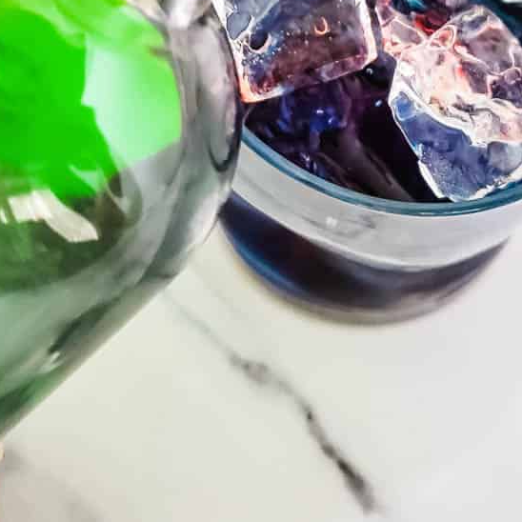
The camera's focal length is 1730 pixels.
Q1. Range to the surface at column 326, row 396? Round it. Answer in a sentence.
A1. In this image, the depth of the surface at column 326, row 396 is roughly 38 cm.

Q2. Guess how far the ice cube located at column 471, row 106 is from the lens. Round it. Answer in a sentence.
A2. Relative to the camera, the ice cube located at column 471, row 106 sits at a depth of 36 cm.

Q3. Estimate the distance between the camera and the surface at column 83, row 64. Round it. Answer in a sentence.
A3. From the lens, the surface at column 83, row 64 is about 30 cm away.

